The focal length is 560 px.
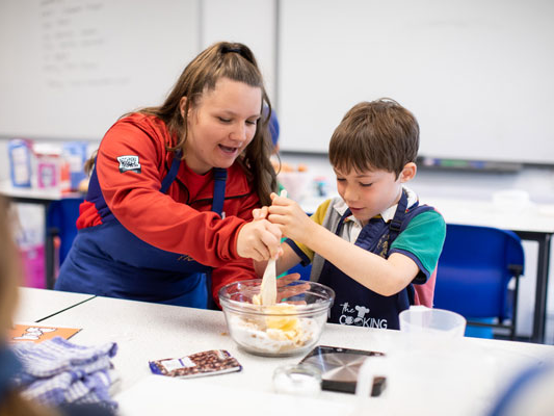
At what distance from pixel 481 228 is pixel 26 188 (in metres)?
2.55

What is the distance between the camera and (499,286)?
7.02 ft

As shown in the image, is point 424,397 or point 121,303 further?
point 121,303

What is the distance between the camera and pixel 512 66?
353 centimetres

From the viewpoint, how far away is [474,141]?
145 inches

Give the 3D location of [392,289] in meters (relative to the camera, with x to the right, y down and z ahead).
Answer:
(0.26, 0.19, 1.27)

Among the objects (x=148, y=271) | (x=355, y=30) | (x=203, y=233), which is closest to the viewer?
(x=203, y=233)

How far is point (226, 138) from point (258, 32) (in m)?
2.81

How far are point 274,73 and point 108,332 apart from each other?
122 inches

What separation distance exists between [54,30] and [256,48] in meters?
1.85

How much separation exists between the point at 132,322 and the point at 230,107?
581 mm

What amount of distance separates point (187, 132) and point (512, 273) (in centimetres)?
135

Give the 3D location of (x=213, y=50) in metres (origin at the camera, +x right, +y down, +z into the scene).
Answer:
(-0.17, -0.43, 1.51)

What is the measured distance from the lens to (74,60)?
462 centimetres

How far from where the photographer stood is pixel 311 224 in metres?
1.28

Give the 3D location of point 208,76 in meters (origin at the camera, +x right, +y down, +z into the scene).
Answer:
(-0.18, -0.34, 1.46)

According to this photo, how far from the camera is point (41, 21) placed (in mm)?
4697

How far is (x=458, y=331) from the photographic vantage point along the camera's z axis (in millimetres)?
989

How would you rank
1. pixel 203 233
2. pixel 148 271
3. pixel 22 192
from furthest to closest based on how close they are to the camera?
pixel 22 192, pixel 148 271, pixel 203 233

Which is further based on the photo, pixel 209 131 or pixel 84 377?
pixel 209 131

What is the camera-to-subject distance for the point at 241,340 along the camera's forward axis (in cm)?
111

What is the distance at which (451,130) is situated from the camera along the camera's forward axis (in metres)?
3.71
